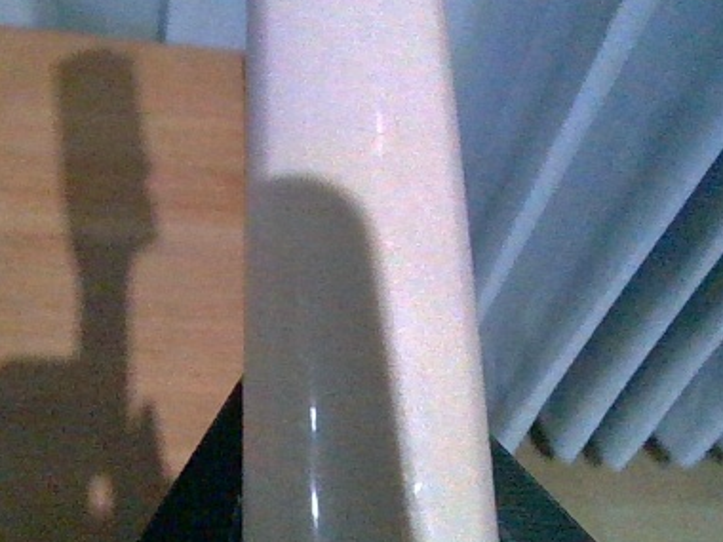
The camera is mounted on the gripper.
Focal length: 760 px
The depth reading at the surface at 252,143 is 8.0 centimeters.
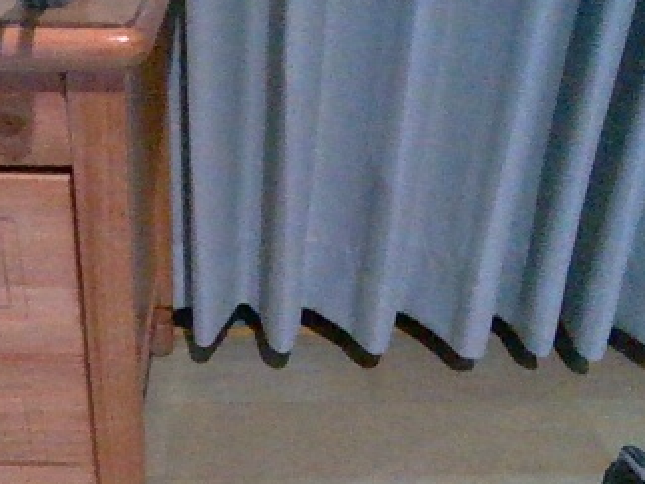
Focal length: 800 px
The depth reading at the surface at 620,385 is 106.1 centimeters.
